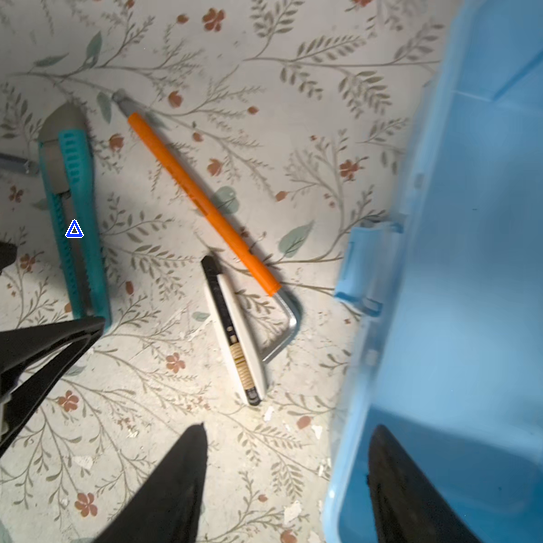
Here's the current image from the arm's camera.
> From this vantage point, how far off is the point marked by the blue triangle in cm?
22.9
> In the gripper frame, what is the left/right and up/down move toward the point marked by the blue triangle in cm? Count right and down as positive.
[-15.6, -0.9]
